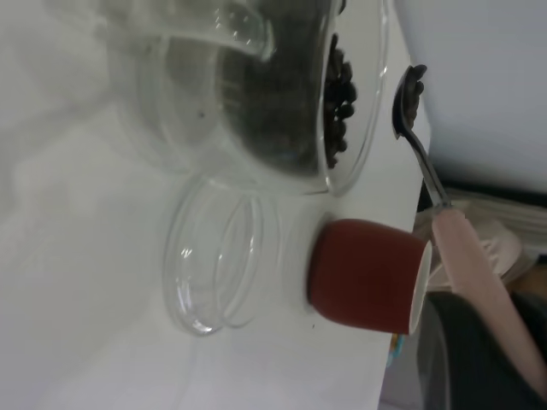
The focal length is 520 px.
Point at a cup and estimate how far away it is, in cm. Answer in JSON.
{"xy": [369, 266], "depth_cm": 41.0}
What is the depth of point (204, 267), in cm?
28.3
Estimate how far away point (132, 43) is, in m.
0.202
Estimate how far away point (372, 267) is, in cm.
40.9
